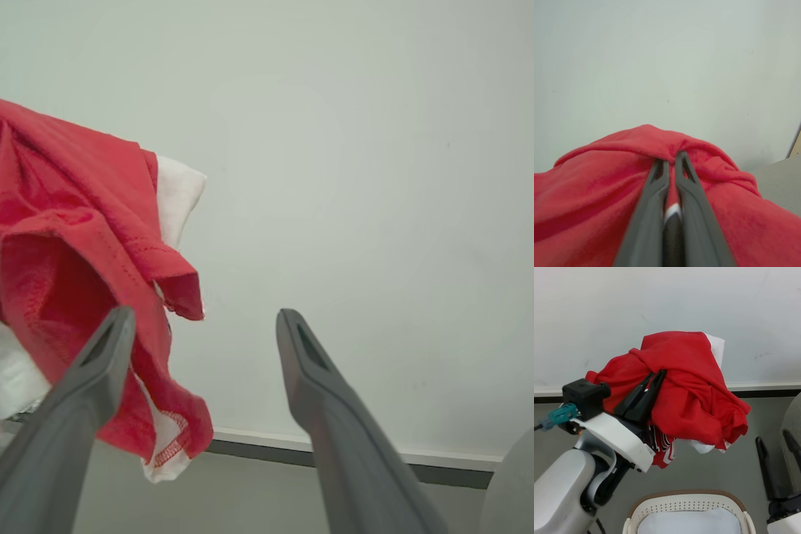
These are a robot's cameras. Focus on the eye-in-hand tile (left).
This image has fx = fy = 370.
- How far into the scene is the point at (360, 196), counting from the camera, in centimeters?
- Looking through the camera, the point at (360, 196) is about 59 cm away.
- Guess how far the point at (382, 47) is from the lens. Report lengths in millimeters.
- The point at (382, 47) lies at roughly 527 mm from the camera.
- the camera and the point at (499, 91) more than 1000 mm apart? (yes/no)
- no
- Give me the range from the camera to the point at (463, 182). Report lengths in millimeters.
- The point at (463, 182) lies at roughly 556 mm from the camera.
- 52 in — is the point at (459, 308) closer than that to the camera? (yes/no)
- yes
